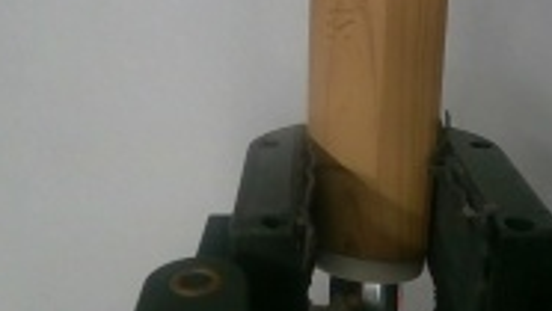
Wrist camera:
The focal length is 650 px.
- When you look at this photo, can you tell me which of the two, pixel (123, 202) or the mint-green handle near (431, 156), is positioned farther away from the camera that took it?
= No mint-green handle in view.
- what's the real distance pixel (467, 211) to the wooden handle near (381, 22)
(Unit: millimeters) Number only.
= 29
